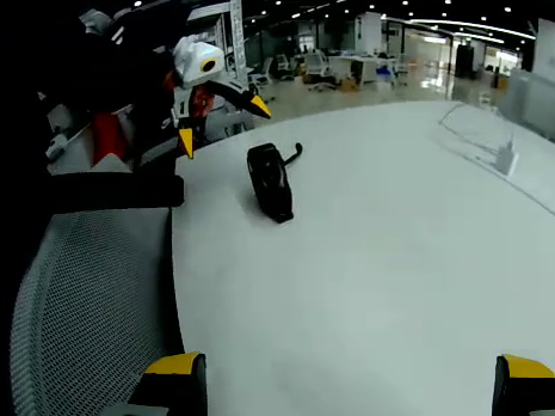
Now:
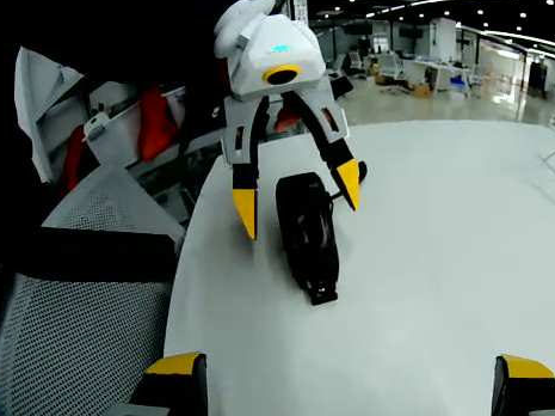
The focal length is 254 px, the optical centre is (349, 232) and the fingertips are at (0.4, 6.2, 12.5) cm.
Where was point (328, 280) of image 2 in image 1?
[286, 208]
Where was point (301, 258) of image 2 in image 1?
[266, 193]
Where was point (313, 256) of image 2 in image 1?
[274, 191]
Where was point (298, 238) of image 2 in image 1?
[267, 179]
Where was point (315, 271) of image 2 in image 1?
[276, 201]
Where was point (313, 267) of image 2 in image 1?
[274, 198]
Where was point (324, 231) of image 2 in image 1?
[281, 174]
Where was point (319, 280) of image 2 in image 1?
[280, 208]
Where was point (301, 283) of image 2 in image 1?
[267, 213]
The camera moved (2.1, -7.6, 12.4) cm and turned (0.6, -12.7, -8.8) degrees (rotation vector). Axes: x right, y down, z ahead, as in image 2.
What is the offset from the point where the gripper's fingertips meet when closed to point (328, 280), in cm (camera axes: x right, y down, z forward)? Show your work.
In image 1: (286, 208)
Lens distortion: small
Without the rotation = (286, 208) rotated by (-0.6, 12.7, 8.8) degrees = (347, 206)
Parallax in y = 206 - 280 = -74 px
Pixels from centre = 206 - 232 = -26 px
Depth = (focal length * move down - pixels from centre * move ahead) / parallax = (254 * (-7.6) - (-26) * 12.4) / (-74) = (-1930.4 - (-322.4)) / (-74) = -1608 / (-74) = 21.7 cm
Right of the camera = (x - centre x) * depth / focal length = (328 - 349) * 21.7 / 254 = -1.8 cm
Down from the camera = (y - centre y) * depth / focal length = (280 - 232) * 21.7 / 254 = 4.1 cm
Offset = (right, down, depth) - fingertips = (-1.8, 4.1, 21.7) - (0.4, 6.2, 12.5) = (-2.2, -2.1, 9.2) cm
Is that point where the fingertips would close? no
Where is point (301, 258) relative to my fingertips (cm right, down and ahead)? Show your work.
In image 1: (266, 193)
Lens distortion: small
Without the rotation = (266, 193) rotated by (-0.6, 12.7, 8.8) degrees = (331, 190)
Parallax in y = 190 - 258 = -68 px
Pixels from centre = 190 - 232 = -42 px
Depth = (focal length * move down - pixels from centre * move ahead) / parallax = (254 * (-7.6) - (-42) * 12.4) / (-68) = (-1930.4 - (-520.8)) / (-68) = -1409.6 / (-68) = 20.7 cm
Right of the camera = (x - centre x) * depth / focal length = (301 - 349) * 20.7 / 254 = -3.9 cm
Down from the camera = (y - centre y) * depth / focal length = (258 - 232) * 20.7 / 254 = 2.1 cm
Offset = (right, down, depth) - fingertips = (-3.9, 2.1, 20.7) - (0.4, 6.2, 12.5) = (-4.3, -4.1, 8.2) cm
Is that point where the fingertips would close? no
